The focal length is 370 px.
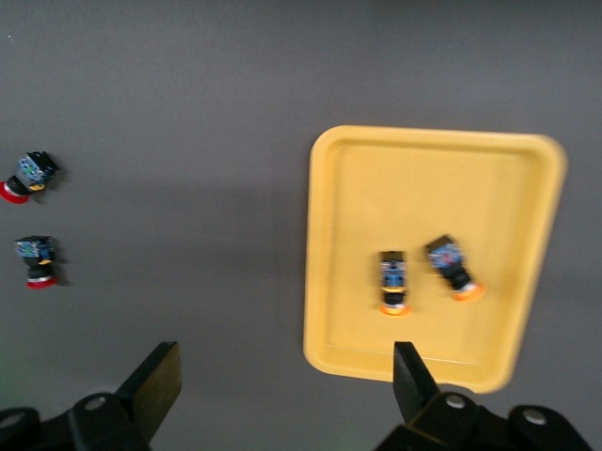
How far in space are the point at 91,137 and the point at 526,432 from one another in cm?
55.2

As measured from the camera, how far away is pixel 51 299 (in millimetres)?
587

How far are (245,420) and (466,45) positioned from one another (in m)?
0.619

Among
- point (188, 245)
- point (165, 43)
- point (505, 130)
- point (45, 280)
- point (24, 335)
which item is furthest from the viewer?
point (24, 335)

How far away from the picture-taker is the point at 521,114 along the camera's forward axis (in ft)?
1.296

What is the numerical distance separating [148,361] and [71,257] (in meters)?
0.518

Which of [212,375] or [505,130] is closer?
[505,130]

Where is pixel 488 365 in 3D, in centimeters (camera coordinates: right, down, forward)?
(24.9, 18.6, 48.5)

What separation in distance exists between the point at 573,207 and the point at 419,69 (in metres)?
0.238

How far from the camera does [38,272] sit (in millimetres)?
543

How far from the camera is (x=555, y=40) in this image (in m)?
0.370

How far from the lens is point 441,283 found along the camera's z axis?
47.0 cm

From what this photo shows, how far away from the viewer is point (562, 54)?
37.2cm

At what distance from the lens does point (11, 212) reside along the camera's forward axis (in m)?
0.547

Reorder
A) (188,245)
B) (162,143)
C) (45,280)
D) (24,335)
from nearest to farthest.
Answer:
1. (162,143)
2. (188,245)
3. (45,280)
4. (24,335)

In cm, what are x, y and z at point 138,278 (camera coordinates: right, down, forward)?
(-24.8, 7.8, 54.6)

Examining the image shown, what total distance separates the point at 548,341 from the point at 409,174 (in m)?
0.291

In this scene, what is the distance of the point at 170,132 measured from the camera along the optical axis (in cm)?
46.7

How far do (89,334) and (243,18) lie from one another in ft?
1.767

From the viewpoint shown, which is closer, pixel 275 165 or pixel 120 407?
pixel 120 407

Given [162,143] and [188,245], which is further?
[188,245]

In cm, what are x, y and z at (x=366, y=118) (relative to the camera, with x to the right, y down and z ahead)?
(7.3, -12.6, 42.3)

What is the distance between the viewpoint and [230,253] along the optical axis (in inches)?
19.97
